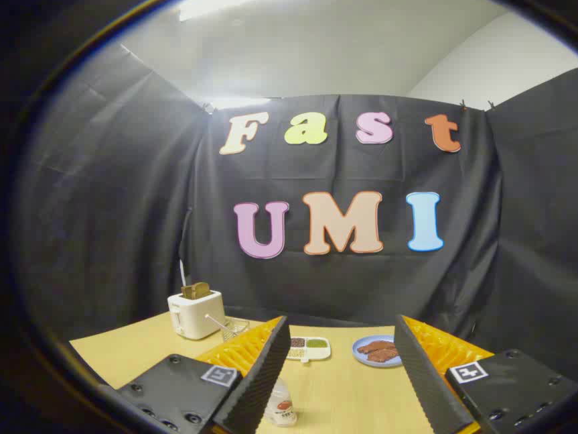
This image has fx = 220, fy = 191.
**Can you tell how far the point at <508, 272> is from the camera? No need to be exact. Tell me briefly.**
I'd say 50 cm.

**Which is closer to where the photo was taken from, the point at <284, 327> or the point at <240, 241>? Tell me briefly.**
The point at <284, 327> is the nearer one.

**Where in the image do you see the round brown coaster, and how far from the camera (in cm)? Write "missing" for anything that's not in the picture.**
missing

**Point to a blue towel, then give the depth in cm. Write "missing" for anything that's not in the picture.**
missing

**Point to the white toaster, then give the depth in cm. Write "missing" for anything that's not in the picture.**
<195, 313>, 63 cm

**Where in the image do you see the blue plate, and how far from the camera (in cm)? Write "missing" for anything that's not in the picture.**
<364, 360>, 44 cm

